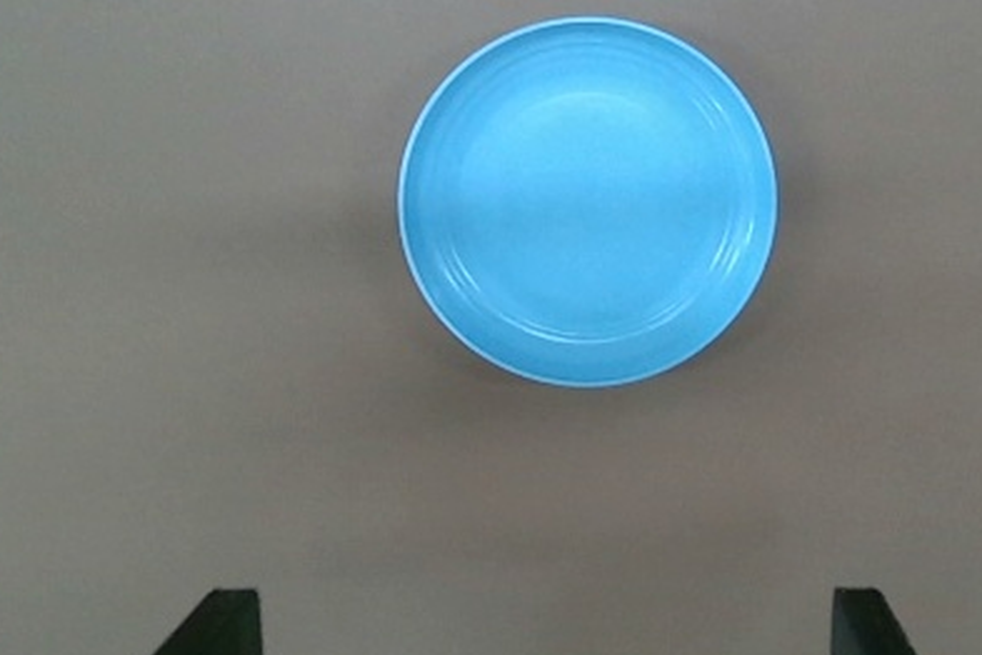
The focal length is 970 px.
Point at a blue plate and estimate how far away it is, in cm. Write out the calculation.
Pixel: (588, 168)
Edge pixels: (456, 333), (719, 70)
Size in the image = sqrt((719 - 456)^2 + (333 - 70)^2) = 372 px
Physical size ≈ 19.5 cm
Depth = focal length * physical size / size in the image = 970 * 19.5 / 372 = 50.8 cm
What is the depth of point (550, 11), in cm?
50.2
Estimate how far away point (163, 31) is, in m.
0.492
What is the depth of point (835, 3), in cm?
51.0
